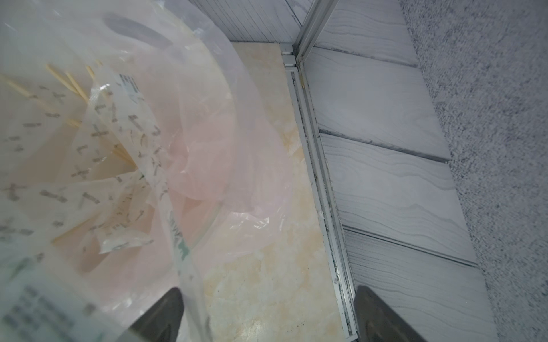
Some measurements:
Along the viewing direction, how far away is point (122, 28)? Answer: I'd say 13.6 centimetres.
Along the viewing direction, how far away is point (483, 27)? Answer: I'd say 22.2 centimetres.
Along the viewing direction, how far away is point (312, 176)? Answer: I'd say 43.0 centimetres.
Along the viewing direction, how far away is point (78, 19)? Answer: I'd say 12.9 centimetres.
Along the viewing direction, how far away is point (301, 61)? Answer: I'd say 46.1 centimetres.
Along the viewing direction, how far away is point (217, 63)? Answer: I'd say 13.3 centimetres.
